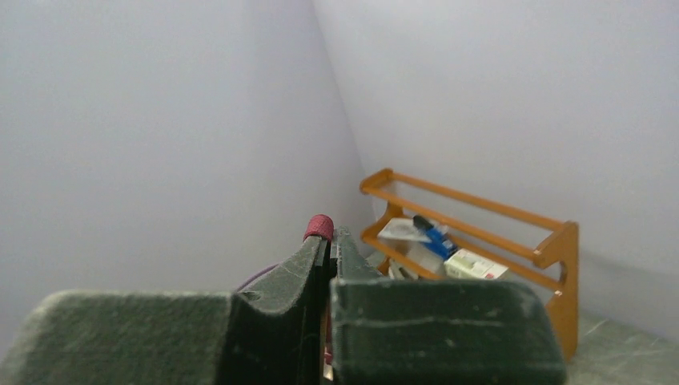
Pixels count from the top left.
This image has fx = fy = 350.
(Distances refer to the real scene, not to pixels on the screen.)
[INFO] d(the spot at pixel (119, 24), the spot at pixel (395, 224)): 30 in
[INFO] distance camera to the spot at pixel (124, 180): 27 in
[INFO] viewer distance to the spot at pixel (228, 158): 32 in
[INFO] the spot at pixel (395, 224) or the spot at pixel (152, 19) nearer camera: the spot at pixel (152, 19)
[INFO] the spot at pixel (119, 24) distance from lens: 25 in
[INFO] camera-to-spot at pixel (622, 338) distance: 26 in
